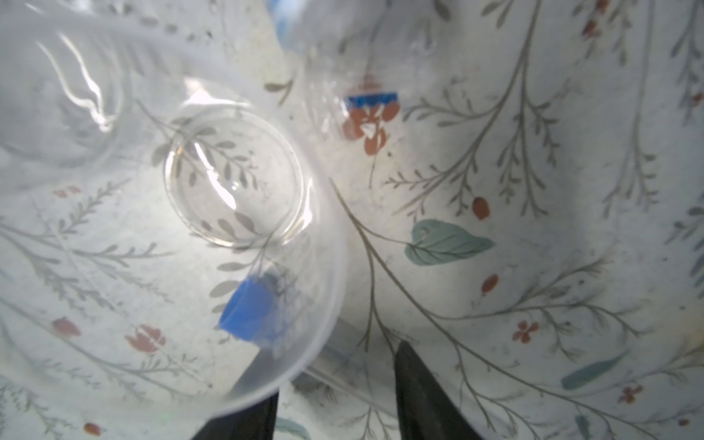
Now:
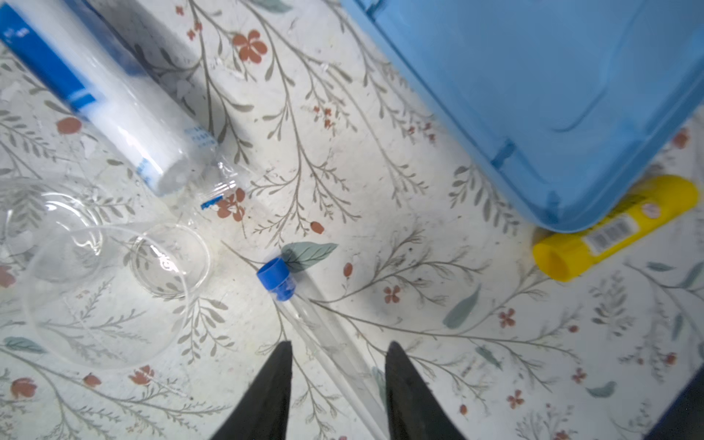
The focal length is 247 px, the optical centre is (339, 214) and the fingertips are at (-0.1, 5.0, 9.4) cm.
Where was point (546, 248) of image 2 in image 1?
out of view
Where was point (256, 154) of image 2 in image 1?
[450, 40]
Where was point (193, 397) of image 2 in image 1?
[212, 385]
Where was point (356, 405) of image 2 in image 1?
out of view
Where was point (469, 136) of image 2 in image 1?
out of view
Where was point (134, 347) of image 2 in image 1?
[143, 301]
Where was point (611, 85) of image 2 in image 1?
out of view
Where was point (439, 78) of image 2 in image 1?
out of view
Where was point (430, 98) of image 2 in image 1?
out of view
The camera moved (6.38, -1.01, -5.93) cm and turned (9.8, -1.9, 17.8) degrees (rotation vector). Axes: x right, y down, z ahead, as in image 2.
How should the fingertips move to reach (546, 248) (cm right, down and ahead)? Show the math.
Match in image 1: out of view, so can't triangulate
Depth: about 15.5 cm
Right of the camera: about 13.1 cm
Down from the camera: about 2.0 cm
From the fingertips = (right, down, depth) - fingertips = (13.1, 2.0, 15.5) - (-0.1, 5.0, 9.4) = (13.2, -3.0, 6.1) cm
Would closing now pinch that exact spot? no
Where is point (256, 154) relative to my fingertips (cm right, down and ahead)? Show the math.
Match in image 1: (450, 40)
Lens distortion: small
Without the rotation = (450, 40) rotated by (-9.8, 1.9, -17.8) degrees = (400, 72)
Disparity in x = 400 - 256 = 144 px
Pixels from centre = 400 - 339 = 61 px
Depth = (focal length * move right - pixels from centre * move ahead) / disparity = (247 * 6.38 - 61 * (-5.93)) / 144 = (1575.86 - (-361.73)) / 144 = 1937.59 / 144 = 13.5 cm
Right of the camera: about -4.5 cm
Down from the camera: about -3.1 cm
From the fingertips = (right, down, depth) - fingertips = (-4.5, -3.1, 13.5) - (-0.1, 5.0, 9.4) = (-4.4, -8.1, 4.1) cm
Would closing now pinch that exact spot? no
